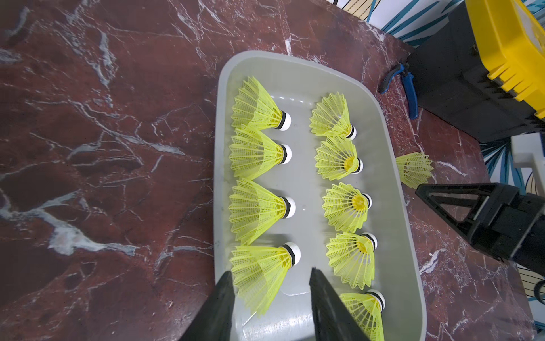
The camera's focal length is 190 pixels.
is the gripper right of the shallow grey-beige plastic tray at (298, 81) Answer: no
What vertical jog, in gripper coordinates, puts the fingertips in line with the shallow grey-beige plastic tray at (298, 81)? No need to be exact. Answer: For the arm to point straight at the shallow grey-beige plastic tray at (298, 81), its up/down shift in the gripper frame is 7 cm up.
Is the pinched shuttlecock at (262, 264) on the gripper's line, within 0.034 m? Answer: no
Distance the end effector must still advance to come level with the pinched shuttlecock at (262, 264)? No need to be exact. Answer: For the fingertips to be even with the pinched shuttlecock at (262, 264), the arm must advance 6 cm.
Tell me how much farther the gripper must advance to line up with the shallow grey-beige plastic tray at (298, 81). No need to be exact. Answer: The gripper's remaining advance to be level with the shallow grey-beige plastic tray at (298, 81) is 24 cm.
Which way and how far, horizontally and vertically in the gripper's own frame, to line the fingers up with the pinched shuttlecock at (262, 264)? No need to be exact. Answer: The alignment correction needed for the pinched shuttlecock at (262, 264) in gripper coordinates is 1 cm left and 7 cm down.
